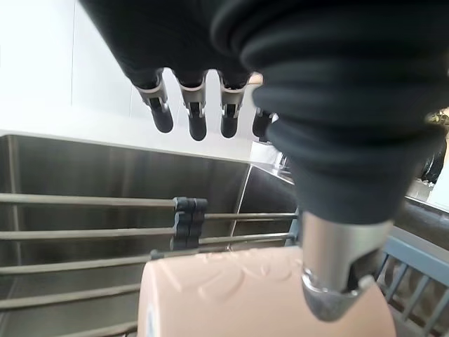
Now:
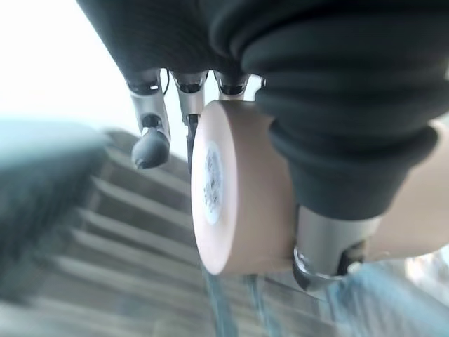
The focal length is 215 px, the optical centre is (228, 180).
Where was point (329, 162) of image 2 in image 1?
on the gripper
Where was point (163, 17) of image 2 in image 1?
on the gripper
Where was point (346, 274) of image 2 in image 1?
on the gripper
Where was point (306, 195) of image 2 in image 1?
on the gripper
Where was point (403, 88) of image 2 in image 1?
on the gripper
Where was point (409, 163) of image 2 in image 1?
on the gripper
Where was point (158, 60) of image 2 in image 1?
on the gripper
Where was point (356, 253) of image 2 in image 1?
on the gripper
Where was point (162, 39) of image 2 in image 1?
on the gripper
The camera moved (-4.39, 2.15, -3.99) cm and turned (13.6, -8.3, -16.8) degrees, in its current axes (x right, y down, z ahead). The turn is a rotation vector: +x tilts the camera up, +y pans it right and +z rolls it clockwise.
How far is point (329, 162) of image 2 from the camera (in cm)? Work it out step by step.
Match in image 1: it moves with the camera, so can't triangulate
Estimated depth: about 5.3 cm
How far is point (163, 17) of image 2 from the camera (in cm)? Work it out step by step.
Match in image 1: it moves with the camera, so can't triangulate
Estimated depth: about 6.4 cm
